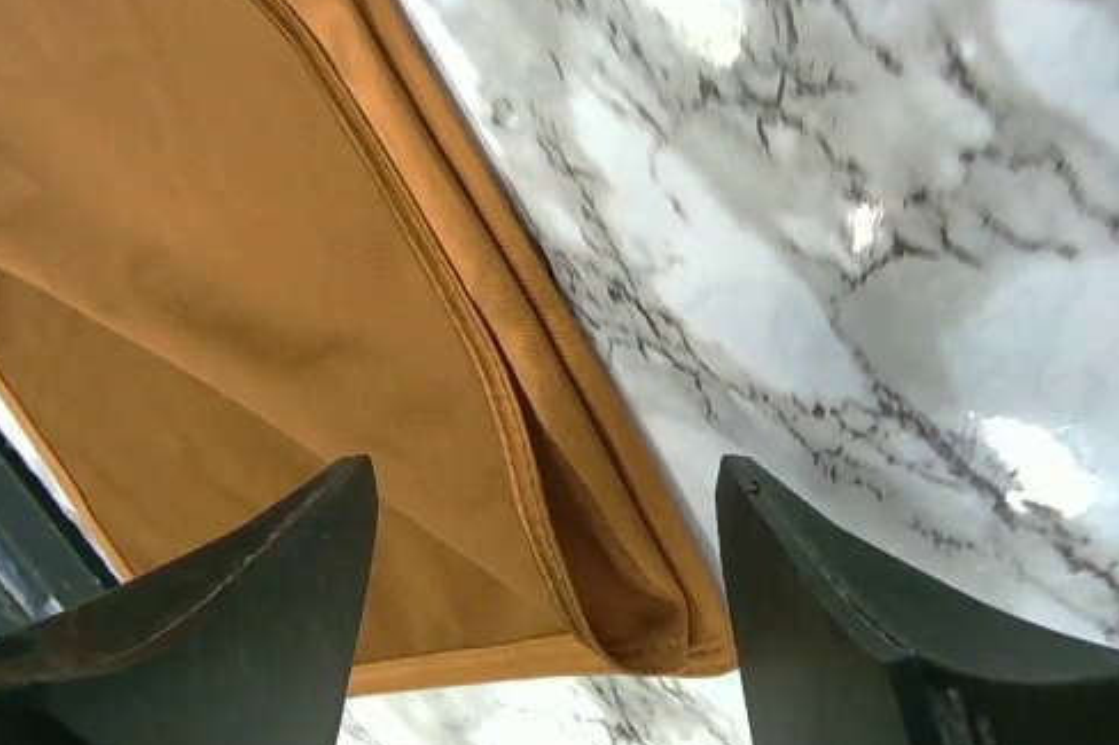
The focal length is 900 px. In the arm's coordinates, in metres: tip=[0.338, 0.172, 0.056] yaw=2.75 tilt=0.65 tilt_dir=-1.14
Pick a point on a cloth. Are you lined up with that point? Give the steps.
Cloth: at (157, 143)
Going straight down, the gripper lands at: (649, 378)
Error right in the picture ≈ -0.136 m
Error up in the picture ≈ 0.036 m
Picture right, in the arm's axes = (cos(yaw), sin(yaw)) = (cos(2.75), sin(2.75)) = (-0.924, 0.382)
Picture up, in the arm's axes = (-sin(yaw), cos(yaw)) = (-0.382, -0.924)
Move = error right · picture right + error up · picture up = -0.136 · (-0.924, 0.382) + 0.036 · (-0.382, -0.924) = (0.112, -0.085) m
New position = tip + move = (0.338, 0.172) + (0.112, -0.085) = (0.450, 0.087) m
Distance to move = √(0.112² + (-0.085)²) = 0.141 m
Lined up (within 0.02 m)? 0.141 ≥ 0.02, so no
